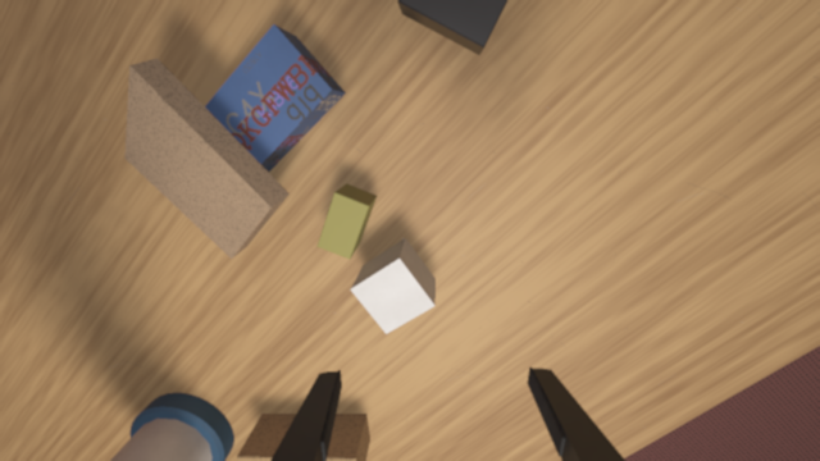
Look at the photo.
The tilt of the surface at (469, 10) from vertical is 90°.
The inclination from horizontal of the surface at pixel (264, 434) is 90°.
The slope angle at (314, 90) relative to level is 0°.
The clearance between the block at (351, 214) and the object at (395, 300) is 1.5 cm.
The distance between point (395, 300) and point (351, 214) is 6.4 cm.
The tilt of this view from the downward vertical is 19°.
